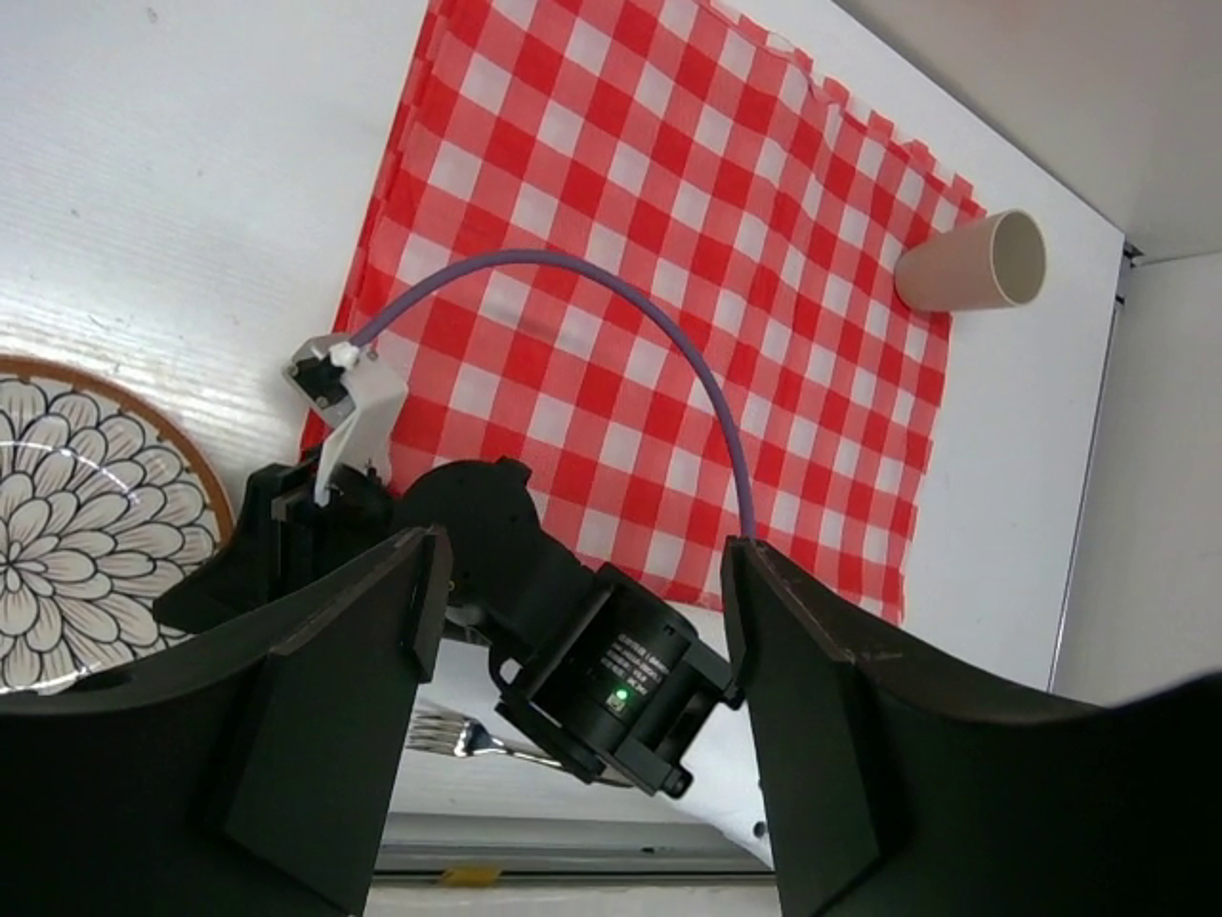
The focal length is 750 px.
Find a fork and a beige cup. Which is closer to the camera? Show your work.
Fork: pixel (447, 734), depth ≈ 48.7 cm
Beige cup: pixel (990, 262), depth ≈ 58.7 cm
Compare the depths: 48.7 < 58.7
Closer: fork
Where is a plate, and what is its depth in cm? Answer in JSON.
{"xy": [111, 505], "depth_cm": 39.0}
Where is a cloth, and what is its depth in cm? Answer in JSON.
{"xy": [659, 142], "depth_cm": 55.0}
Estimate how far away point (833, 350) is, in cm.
63.8
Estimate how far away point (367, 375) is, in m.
0.353
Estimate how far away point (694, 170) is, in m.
0.564
